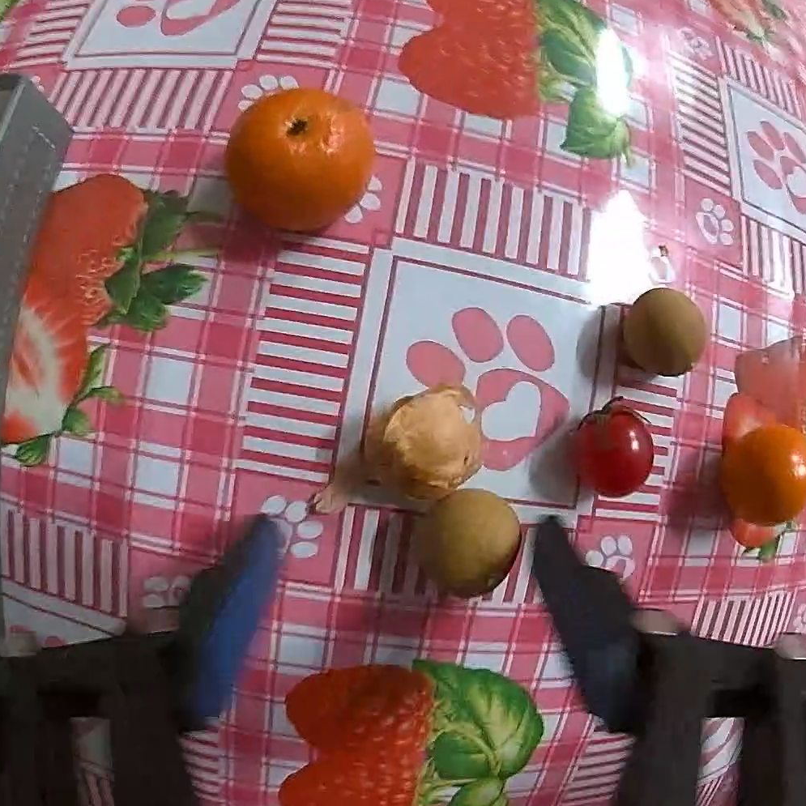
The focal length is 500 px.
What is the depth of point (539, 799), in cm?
13.9
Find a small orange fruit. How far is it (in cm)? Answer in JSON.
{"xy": [769, 475], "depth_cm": 12.3}
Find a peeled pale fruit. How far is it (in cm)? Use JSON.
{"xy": [422, 447], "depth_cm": 11.2}
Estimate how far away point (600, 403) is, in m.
0.143
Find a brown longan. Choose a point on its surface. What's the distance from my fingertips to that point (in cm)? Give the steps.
Where the fingertips would meet: at (402, 524), depth ≈ 13.1 cm
Brown longan: at (469, 543), depth ≈ 11.2 cm
Ahead = object depth - fingertip depth = 11.2 - 13.1 = -1.9 cm
Right of the fingertips ≈ 1.6 cm
Down from the fingertips ≈ 0.0 cm
Straight-line distance = √(ahead² + right² + down²) = √((-1.9)² + 1.6² + 0.0²) = 2.5 cm
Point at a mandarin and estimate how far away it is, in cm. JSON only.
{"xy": [300, 159], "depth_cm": 10.3}
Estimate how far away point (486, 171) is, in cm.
13.9
